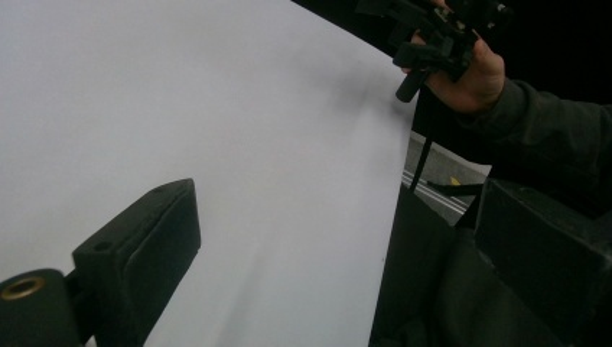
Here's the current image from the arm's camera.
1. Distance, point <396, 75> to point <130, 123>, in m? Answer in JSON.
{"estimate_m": 0.416}
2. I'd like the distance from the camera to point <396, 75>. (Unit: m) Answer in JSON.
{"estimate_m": 0.525}
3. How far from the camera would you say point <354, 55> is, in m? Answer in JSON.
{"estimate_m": 0.511}
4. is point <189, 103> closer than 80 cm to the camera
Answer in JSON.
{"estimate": true}
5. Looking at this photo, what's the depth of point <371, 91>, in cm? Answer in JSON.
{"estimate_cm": 46.0}
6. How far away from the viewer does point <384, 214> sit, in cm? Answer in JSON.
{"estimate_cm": 31.2}
